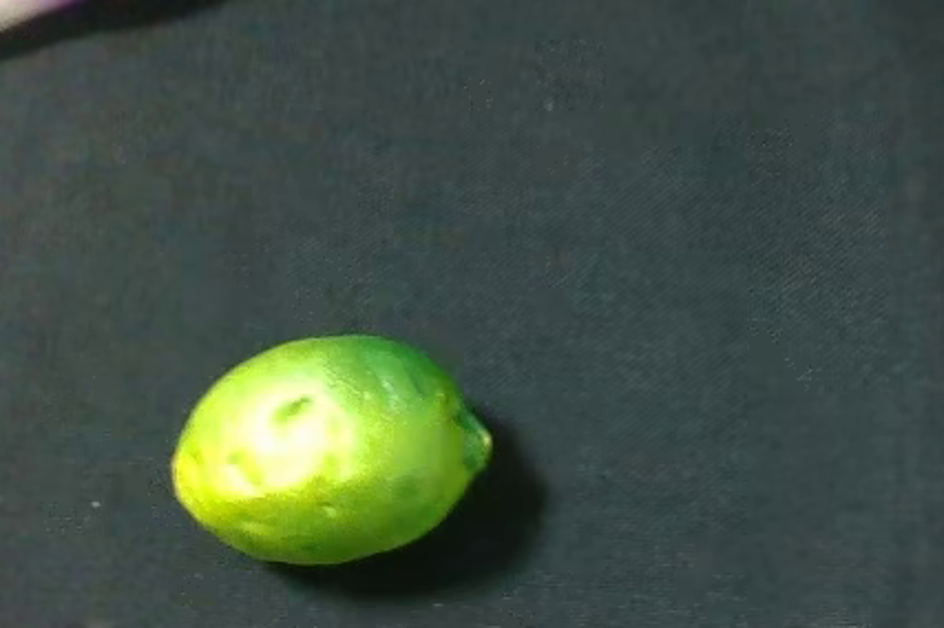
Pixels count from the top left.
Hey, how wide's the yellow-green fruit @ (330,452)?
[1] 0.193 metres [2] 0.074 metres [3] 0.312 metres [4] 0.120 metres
[2] 0.074 metres
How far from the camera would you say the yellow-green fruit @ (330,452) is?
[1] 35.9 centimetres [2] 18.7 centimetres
[1] 35.9 centimetres
